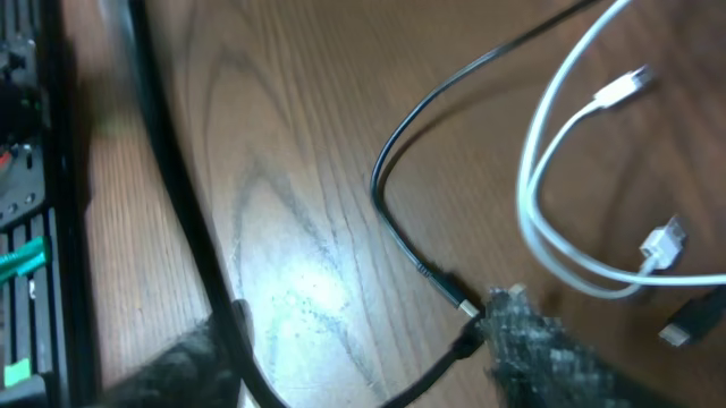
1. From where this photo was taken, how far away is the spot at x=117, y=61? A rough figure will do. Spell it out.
thirty-five centimetres
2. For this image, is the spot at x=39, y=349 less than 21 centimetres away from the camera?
no
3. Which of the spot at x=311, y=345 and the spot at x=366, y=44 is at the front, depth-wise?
the spot at x=311, y=345
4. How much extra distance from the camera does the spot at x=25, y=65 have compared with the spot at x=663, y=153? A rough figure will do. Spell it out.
fifteen centimetres
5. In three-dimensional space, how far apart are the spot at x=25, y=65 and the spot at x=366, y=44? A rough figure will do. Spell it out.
thirty-three centimetres
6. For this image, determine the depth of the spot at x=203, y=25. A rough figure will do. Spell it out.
thirty-three centimetres
